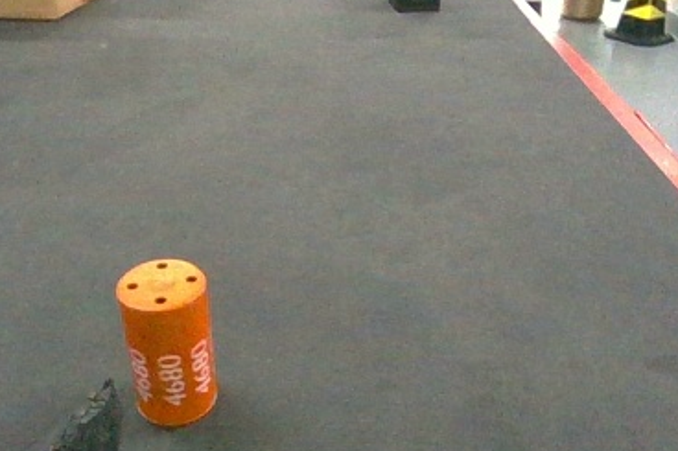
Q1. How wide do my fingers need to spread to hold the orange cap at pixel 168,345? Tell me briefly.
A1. Approximately 43 mm.

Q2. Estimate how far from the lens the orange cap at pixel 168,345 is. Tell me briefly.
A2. Approximately 369 mm.

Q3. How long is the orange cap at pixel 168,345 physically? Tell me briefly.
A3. About 91 mm.

